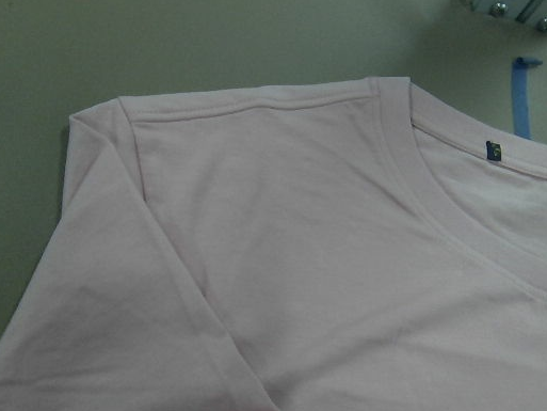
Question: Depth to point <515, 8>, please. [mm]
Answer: 304 mm.

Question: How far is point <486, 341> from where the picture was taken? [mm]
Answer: 217 mm.

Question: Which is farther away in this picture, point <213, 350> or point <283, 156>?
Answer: Point <283, 156>.

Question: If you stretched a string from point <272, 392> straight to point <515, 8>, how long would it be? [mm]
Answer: 267 mm.

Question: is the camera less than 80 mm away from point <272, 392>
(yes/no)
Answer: No.

